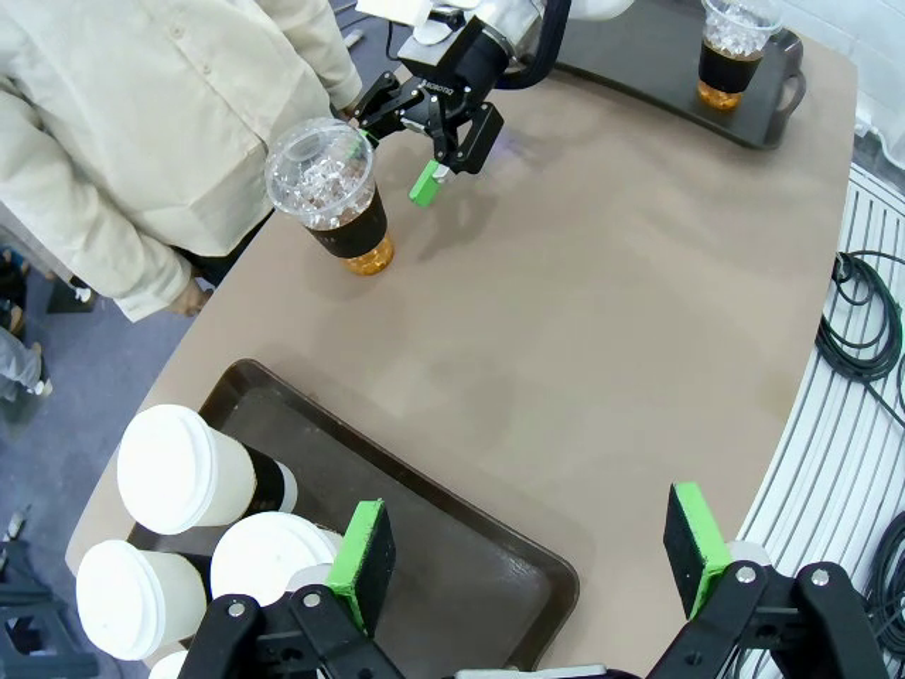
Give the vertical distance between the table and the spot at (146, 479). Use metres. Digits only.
0.176
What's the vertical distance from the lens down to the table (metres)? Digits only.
0.450
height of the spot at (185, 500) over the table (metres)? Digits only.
0.174
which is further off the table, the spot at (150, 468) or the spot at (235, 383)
spot at (150, 468)
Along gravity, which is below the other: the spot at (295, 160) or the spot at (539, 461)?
spot at (539, 461)
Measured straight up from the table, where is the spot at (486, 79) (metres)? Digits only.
0.140
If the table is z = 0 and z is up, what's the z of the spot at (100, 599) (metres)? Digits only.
0.173
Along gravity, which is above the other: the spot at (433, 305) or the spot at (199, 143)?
spot at (199, 143)
